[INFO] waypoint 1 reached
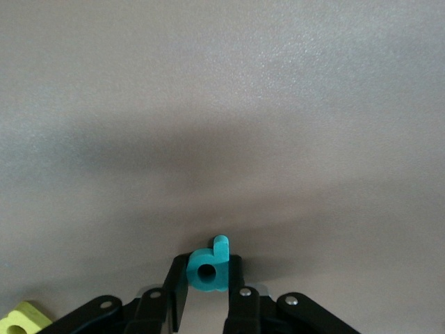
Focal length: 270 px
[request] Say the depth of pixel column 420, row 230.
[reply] From the viewpoint of this photo, pixel column 420, row 230 is 15.3 cm away.
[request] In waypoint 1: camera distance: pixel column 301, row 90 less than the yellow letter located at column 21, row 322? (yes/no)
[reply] yes
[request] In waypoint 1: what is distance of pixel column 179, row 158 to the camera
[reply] The camera sees pixel column 179, row 158 at a depth of 14.1 cm.
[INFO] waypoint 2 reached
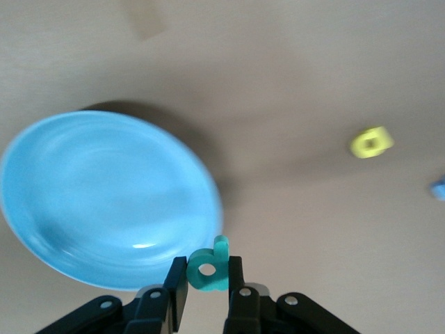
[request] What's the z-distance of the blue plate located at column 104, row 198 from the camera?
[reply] The distance from the camera to the blue plate located at column 104, row 198 is 26.4 cm.
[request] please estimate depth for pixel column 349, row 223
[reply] Along the camera's viewing axis, pixel column 349, row 223 is 28.1 cm out.
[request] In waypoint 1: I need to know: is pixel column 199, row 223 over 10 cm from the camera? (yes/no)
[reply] yes
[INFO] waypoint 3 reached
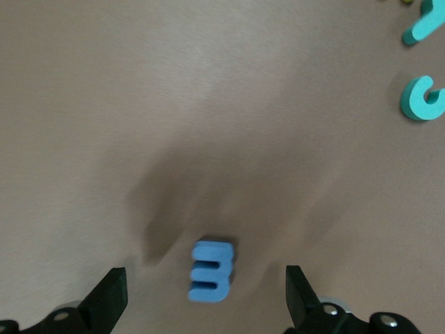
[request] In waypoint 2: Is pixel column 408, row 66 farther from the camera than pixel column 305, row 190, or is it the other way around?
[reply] Ranking pixel column 408, row 66 and pixel column 305, row 190 by depth, the farther comes out as pixel column 305, row 190.
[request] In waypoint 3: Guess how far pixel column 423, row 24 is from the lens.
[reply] Along the camera's viewing axis, pixel column 423, row 24 is 14.5 cm out.
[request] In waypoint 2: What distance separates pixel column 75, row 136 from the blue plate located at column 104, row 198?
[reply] Measured point to point, pixel column 75, row 136 and the blue plate located at column 104, row 198 are 6.7 cm apart.
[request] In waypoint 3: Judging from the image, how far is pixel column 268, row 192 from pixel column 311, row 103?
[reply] The real-world distance between pixel column 268, row 192 and pixel column 311, row 103 is approximately 5.7 cm.
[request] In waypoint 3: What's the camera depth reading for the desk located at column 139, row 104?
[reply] Seen from the camera, the desk located at column 139, row 104 lies at a depth of 14.7 cm.
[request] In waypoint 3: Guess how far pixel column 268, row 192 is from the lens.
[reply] The estimated depth of pixel column 268, row 192 from the camera is 16.1 cm.
